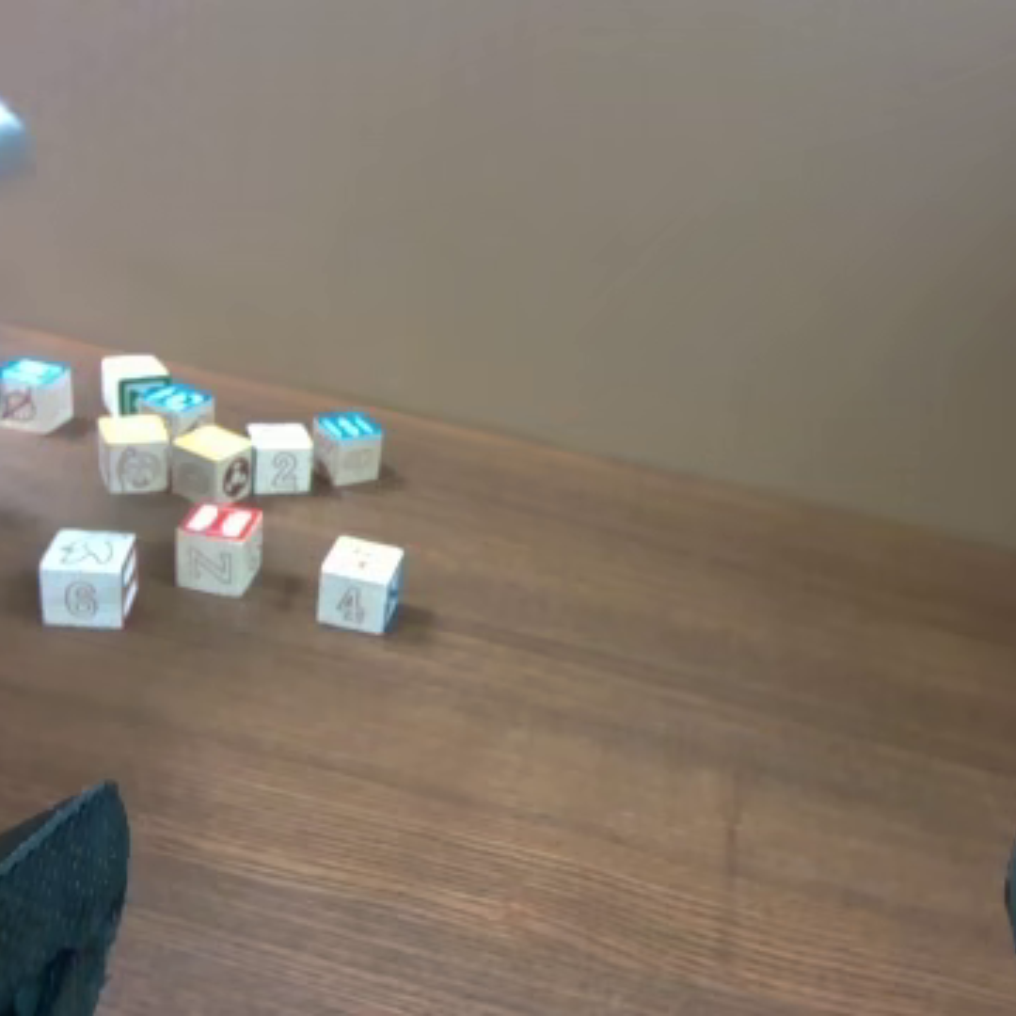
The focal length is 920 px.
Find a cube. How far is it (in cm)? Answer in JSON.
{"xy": [86, 565], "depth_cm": 36.2}
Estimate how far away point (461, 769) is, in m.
0.35
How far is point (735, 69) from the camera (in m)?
0.52
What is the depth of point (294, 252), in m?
0.59
